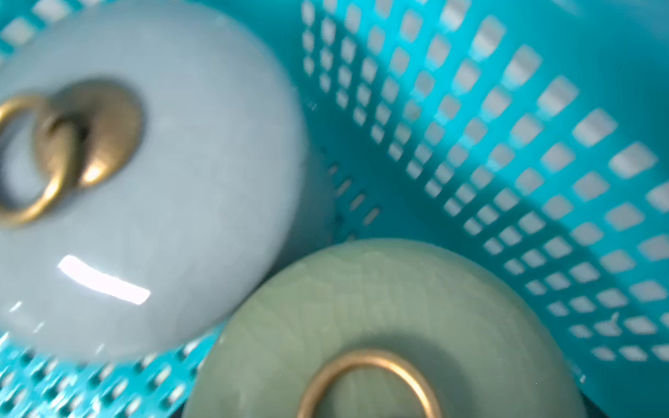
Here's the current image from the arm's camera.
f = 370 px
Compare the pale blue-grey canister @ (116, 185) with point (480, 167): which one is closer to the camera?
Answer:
the pale blue-grey canister @ (116, 185)
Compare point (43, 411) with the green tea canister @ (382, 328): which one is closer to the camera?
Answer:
the green tea canister @ (382, 328)
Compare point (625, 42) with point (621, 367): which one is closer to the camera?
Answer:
point (625, 42)
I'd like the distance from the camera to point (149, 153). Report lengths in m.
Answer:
about 0.078 m
